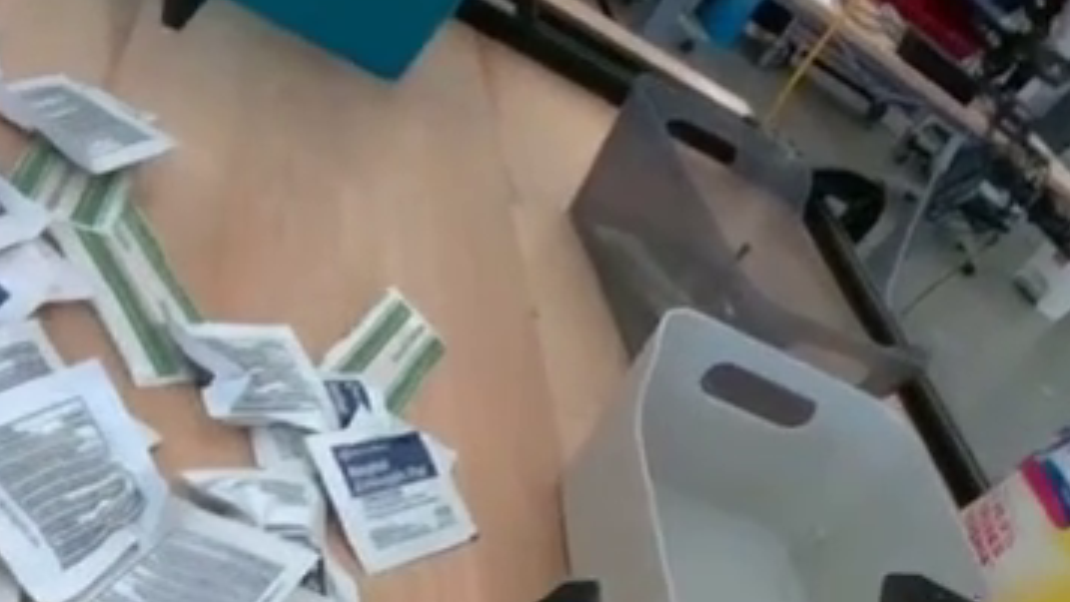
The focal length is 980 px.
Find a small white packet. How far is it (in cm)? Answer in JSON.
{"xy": [382, 468], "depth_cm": 32.1}
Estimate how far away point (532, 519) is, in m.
0.361
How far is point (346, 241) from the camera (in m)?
0.408
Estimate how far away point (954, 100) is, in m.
2.542
